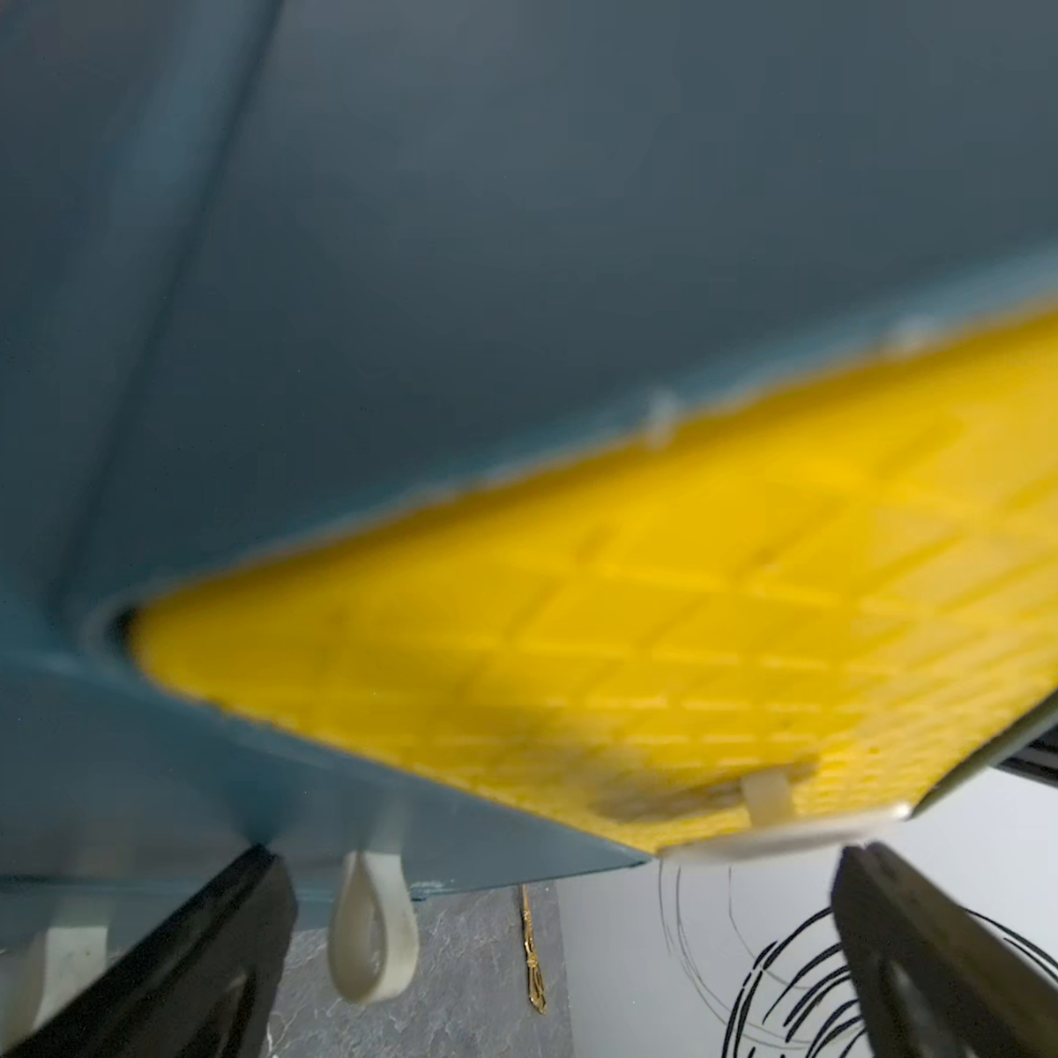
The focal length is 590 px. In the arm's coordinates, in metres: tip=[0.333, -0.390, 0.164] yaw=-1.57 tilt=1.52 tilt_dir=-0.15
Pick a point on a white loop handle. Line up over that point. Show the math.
White loop handle: at (371, 926)
Where the gripper would land: (357, 906)
Gap right in the image ≈ 0.005 m
Gap up in the image ≈ -0.001 m
Image right, in the arm's axes = (cos(yaw), sin(yaw)) = (cos(-1.57), sin(-1.57)) = (0.001, -1.000)
Image up, in the arm's axes = (-sin(yaw), cos(yaw)) = (1.000, 0.001)
Move = gap right × image right + gap up × image up = 0.005 × (0.001, -1.000) + (-0.001) × (1.000, 0.001) = (-0.001, -0.005) m
Target = tip + move = (0.333, -0.390) + (-0.001, -0.005) = (0.332, -0.395) m
Length of the move = √((-0.001)² + (-0.005)²) = 0.005 m
Lined up before moving (within 0.02 m)? 0.005 < 0.02, so yes
